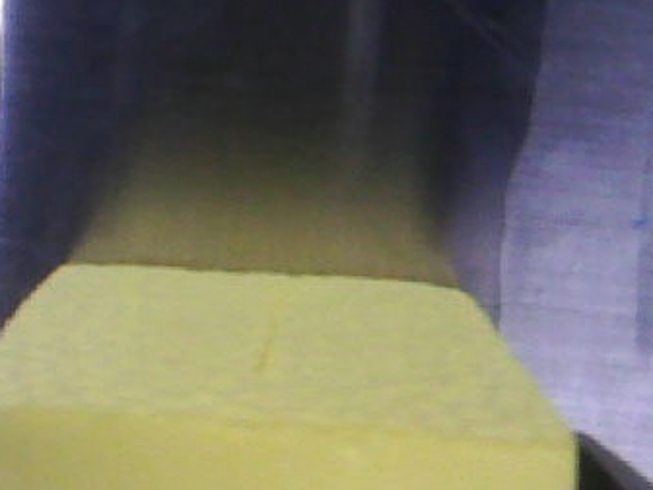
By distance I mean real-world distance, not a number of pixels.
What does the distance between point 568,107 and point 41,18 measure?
74 millimetres

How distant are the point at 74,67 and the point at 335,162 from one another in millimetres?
39

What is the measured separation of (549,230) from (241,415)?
7.7 centimetres

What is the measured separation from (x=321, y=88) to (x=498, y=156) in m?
0.027

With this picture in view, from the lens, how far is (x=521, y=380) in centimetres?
9.2

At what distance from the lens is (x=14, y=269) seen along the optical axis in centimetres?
13.8

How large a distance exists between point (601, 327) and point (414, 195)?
0.034m

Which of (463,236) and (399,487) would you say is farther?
(463,236)

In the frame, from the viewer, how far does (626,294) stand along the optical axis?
0.469ft

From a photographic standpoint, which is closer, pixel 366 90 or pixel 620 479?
pixel 620 479

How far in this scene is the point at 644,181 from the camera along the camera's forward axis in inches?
5.48

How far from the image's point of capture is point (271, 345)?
3.78 inches

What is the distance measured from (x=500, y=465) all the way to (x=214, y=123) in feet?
0.243

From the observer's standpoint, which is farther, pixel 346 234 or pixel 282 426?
pixel 346 234

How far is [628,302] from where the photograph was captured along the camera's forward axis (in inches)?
5.64

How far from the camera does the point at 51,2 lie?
13.0 cm

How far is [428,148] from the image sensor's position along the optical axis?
0.137m

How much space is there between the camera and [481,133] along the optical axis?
0.137 m

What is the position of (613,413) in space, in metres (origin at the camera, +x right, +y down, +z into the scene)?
(0.042, 0.025, 0.147)

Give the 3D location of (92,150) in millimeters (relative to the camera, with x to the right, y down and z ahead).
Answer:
(-34, -14, 135)

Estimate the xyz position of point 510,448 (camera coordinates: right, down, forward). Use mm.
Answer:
(14, 16, 77)
